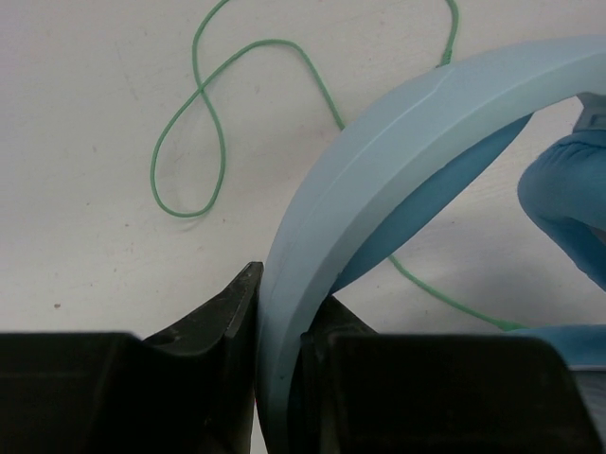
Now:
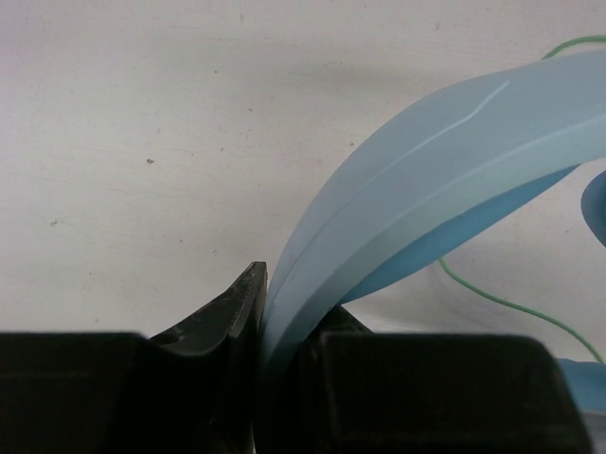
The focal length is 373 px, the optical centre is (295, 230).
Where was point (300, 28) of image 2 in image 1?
[145, 139]
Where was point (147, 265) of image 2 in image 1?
hidden
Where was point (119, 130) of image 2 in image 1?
[23, 287]
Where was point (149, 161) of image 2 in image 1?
[56, 306]
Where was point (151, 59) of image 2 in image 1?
[33, 214]
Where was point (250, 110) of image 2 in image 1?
[127, 225]
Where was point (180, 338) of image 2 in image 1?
on the gripper
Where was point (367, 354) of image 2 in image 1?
on the gripper
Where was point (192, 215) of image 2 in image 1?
hidden
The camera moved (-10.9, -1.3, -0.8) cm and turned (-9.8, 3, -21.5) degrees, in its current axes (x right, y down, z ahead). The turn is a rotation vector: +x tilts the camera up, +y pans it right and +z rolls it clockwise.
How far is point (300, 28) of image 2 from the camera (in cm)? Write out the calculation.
Match in image 1: (145, 139)
Lens distortion: small
Without the rotation = (145, 139) rotated by (9.8, -3, 21.5) degrees = (171, 8)
Parallax in x = 171 - 300 = -129 px
Pixels from centre = 171 - 295 = -124 px
Depth = (focal length * move right - pixels from centre * move ahead) / parallax = (373 * (-10.9) - (-124) * (-0.8)) / (-129) = (-4065.7 - 99.2) / (-129) = -4164.9 / (-129) = 32.3 cm
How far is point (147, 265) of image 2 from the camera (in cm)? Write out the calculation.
Match in image 1: hidden, so can't triangulate
Estimated depth ≈ 35.3 cm
